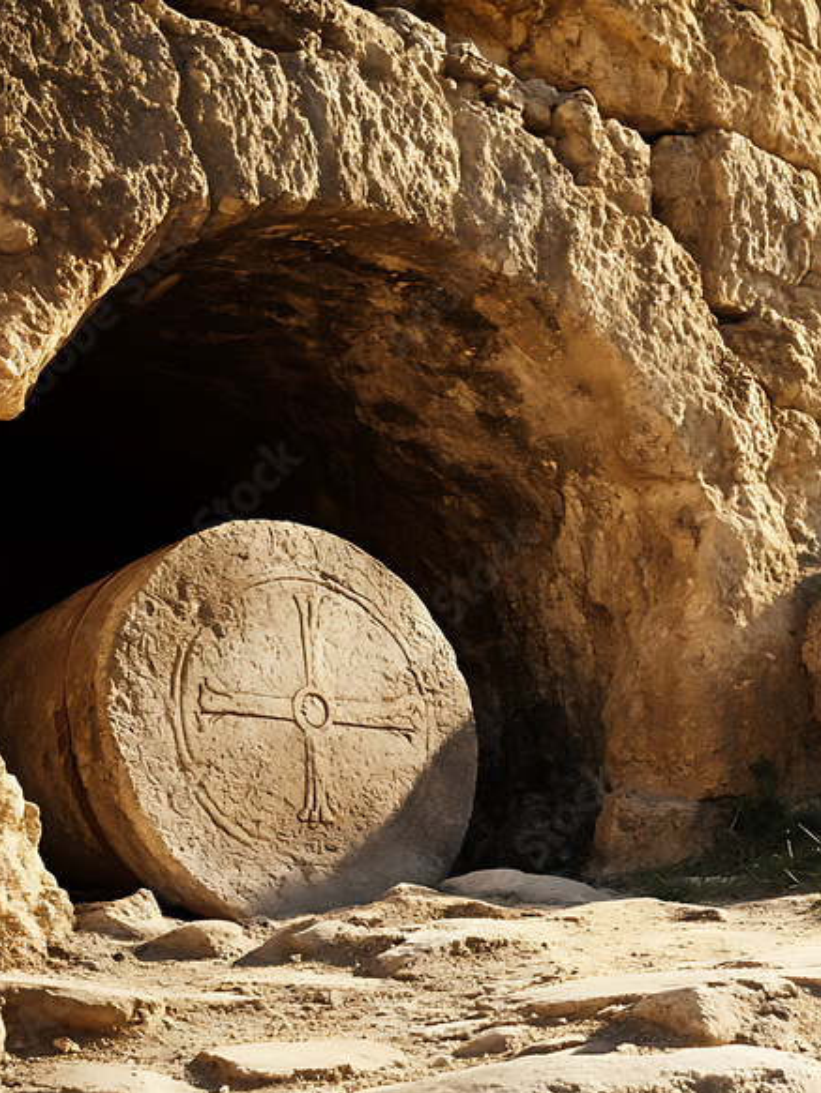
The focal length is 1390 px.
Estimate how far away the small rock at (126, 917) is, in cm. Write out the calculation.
Edge pixels: (74, 907), (179, 923)
Actual span ≈ 29.0 cm
Span in pixels = √((179 − 74)² + (923 − 907)²) = 106 px
Distance = focal length × actual span / span in pixels = 1390 × 29.0 / 106 = 380.3 cm
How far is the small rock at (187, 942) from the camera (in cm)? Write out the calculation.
Edge pixels: (139, 947), (252, 943)
Actual span ≈ 29.5 cm
Span in pixels = √((252 − 139)² + (947 − 943)²) = 113 px
Distance = focal length × actual span / span in pixels = 1390 × 29.5 / 113 = 362.9 cm
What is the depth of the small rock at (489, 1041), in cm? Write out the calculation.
Edge pixels: (453, 1049), (525, 1038)
Actual span ≈ 14.2 cm
Span in pixels = √((525 − 453)² + (1049 − 1038)²) = 73 px
Distance = focal length × actual span / span in pixels = 1390 × 14.2 / 73 = 270.4 cm
